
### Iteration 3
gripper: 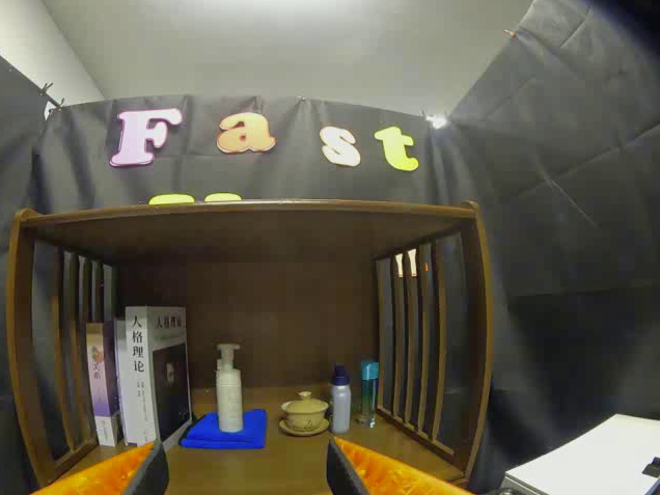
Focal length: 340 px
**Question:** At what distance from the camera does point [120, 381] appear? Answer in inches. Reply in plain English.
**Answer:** The camera sees point [120, 381] at a depth of 15.5 in.

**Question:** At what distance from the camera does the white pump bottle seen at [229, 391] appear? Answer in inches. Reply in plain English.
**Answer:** The distance between the lens and the white pump bottle seen at [229, 391] is 19.3 in.

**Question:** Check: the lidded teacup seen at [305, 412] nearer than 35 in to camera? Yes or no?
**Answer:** Yes

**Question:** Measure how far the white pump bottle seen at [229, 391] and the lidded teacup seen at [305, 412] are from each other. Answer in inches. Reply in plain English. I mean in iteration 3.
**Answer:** From the white pump bottle seen at [229, 391] to the lidded teacup seen at [305, 412] it is 5.3 in.

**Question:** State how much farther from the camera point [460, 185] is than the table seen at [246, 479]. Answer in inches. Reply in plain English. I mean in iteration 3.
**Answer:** The depth offset of point [460, 185] relative to the table seen at [246, 479] is 44.2 in.


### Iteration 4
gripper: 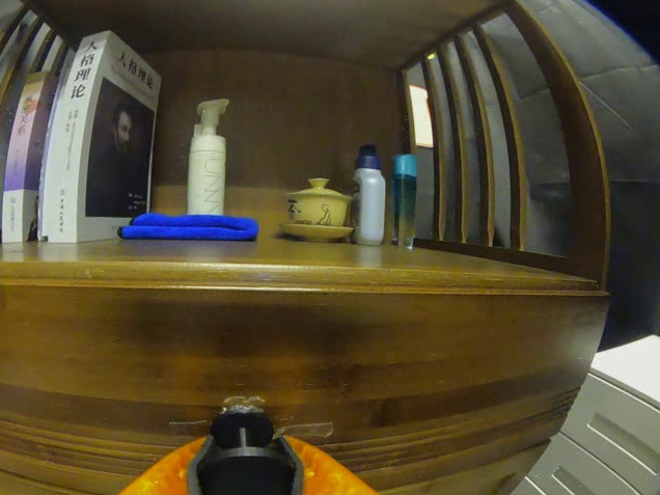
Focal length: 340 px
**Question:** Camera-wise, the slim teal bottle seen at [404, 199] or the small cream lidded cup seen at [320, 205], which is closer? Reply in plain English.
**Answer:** Between the slim teal bottle seen at [404, 199] and the small cream lidded cup seen at [320, 205], the lens is nearest to the small cream lidded cup.


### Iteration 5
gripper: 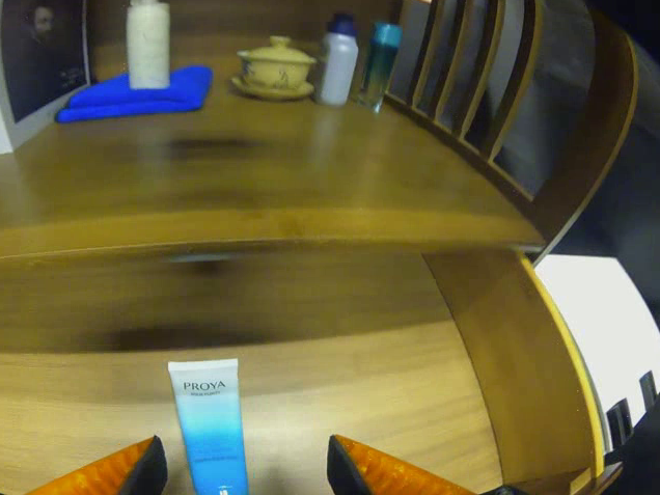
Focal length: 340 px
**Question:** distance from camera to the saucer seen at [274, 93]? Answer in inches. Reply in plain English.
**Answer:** Judging by eye, the saucer seen at [274, 93] is 12.1 in from the camera.

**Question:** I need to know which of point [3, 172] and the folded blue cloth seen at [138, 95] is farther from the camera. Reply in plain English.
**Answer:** Of the two, point [3, 172] and the folded blue cloth seen at [138, 95], the farther is the folded blue cloth seen at [138, 95].

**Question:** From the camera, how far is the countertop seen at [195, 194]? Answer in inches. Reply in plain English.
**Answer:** In camera coordinates, the countertop seen at [195, 194] has a depth of 6.8 in.

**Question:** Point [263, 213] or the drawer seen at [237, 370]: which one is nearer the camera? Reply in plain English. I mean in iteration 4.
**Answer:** Between point [263, 213] and the drawer seen at [237, 370], the one that comes first in depth is the drawer seen at [237, 370].

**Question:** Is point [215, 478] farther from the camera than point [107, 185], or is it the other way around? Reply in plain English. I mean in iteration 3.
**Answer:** Between point [215, 478] and point [107, 185], the more distant from the lens is point [107, 185].

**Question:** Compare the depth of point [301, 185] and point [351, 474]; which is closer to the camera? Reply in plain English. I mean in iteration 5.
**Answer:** Of point [301, 185] and point [351, 474], the shallower in depth is point [351, 474].

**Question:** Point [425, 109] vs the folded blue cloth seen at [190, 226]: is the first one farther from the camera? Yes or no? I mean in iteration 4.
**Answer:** Yes

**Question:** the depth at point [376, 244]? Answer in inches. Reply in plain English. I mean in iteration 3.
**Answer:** The range from the camera to point [376, 244] is 22.0 in.

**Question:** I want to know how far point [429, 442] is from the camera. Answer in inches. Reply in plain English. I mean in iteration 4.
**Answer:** Along the camera's viewing axis, point [429, 442] is 6.2 in out.

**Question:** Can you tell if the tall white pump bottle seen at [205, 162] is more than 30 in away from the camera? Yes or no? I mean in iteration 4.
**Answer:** No

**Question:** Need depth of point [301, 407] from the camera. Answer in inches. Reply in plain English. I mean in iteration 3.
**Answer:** In camera coordinates, point [301, 407] has a depth of 19.9 in.

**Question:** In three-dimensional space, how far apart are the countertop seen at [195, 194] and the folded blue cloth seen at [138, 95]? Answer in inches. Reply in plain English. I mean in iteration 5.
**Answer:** Measured in 3D, the distance from the countertop seen at [195, 194] to the folded blue cloth seen at [138, 95] is 6.8 in.

